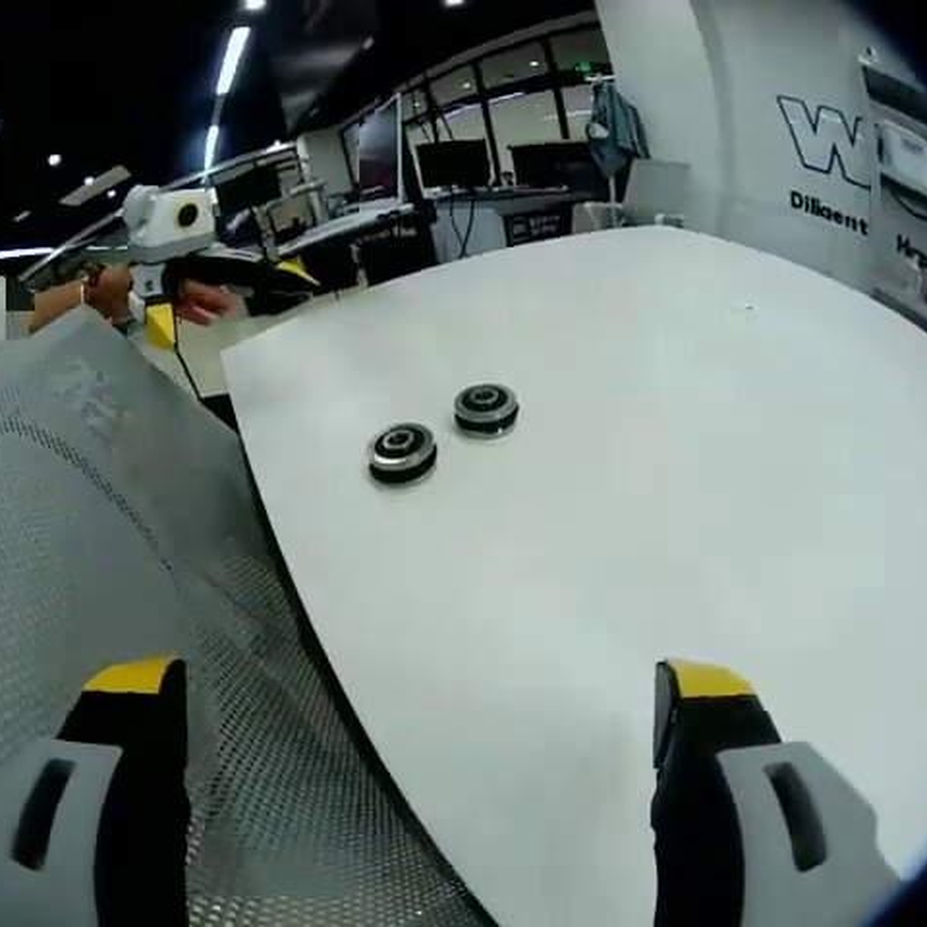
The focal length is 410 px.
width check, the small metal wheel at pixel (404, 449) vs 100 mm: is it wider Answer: No
